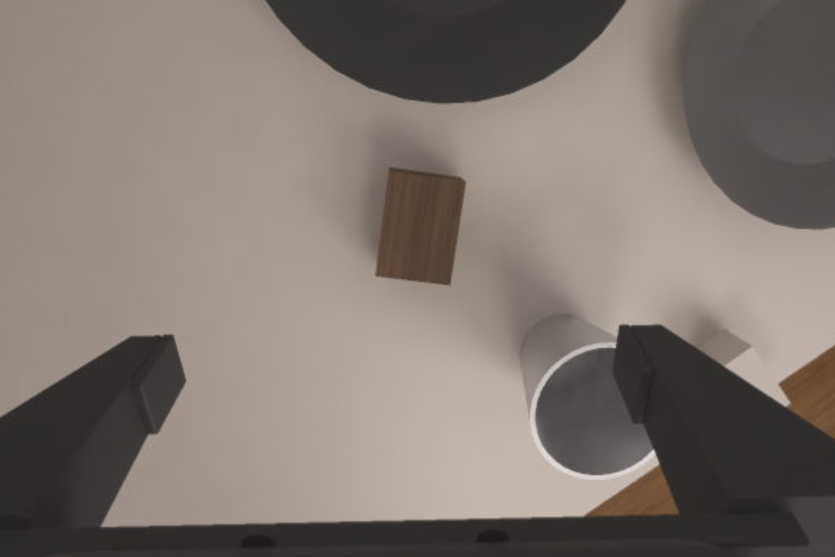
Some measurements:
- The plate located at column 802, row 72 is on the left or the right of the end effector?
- Right, judging by the image.
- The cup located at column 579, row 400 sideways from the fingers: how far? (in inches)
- Just about 4.5 in to the right.
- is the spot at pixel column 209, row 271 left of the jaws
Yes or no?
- Yes
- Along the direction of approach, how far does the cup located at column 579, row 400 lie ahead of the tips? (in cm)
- 21.5 cm forward.
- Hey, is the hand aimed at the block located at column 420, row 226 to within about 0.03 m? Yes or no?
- No
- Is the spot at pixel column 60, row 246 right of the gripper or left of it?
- Should be left.
